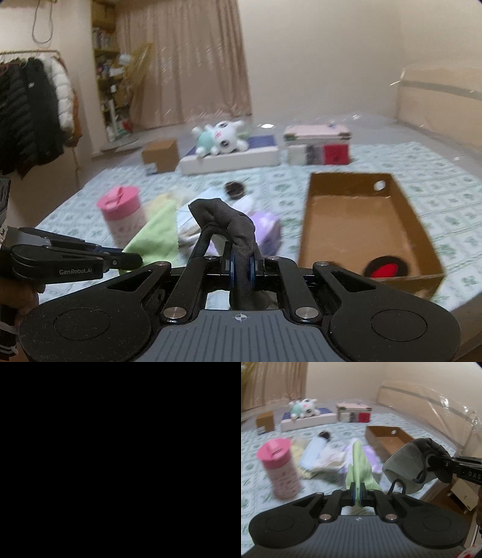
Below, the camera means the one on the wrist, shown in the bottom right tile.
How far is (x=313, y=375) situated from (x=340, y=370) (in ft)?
1.288

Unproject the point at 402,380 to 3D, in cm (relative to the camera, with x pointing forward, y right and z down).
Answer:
(133.3, 67.2, -118.4)

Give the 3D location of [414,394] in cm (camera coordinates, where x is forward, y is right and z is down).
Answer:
(122.7, 77.1, -86.9)

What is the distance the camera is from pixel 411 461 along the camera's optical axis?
18.2cm

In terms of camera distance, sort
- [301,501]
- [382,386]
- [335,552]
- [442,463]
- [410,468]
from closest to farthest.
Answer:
[335,552]
[301,501]
[442,463]
[410,468]
[382,386]

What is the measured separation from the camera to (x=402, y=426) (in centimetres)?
89.2

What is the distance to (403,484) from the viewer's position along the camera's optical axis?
0.711 feet

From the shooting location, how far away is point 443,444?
0.742 m

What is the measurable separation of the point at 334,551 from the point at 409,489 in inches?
8.72

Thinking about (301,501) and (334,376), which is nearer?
(301,501)

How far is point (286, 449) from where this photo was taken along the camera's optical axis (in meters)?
0.203

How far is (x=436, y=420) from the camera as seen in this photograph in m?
1.066

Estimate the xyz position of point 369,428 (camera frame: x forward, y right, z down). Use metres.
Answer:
(0.556, 0.056, -0.145)

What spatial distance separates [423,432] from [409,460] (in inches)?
34.40

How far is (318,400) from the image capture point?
1320mm

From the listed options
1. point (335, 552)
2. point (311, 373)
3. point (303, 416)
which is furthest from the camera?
point (311, 373)

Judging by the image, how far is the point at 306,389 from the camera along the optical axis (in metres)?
1.140

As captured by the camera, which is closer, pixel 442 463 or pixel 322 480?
pixel 442 463

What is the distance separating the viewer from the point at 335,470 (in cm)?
28.5

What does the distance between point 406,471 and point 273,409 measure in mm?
1723

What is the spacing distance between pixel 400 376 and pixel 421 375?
1.225 feet

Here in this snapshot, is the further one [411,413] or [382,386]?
[382,386]

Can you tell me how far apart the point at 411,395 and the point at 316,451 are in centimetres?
151.7
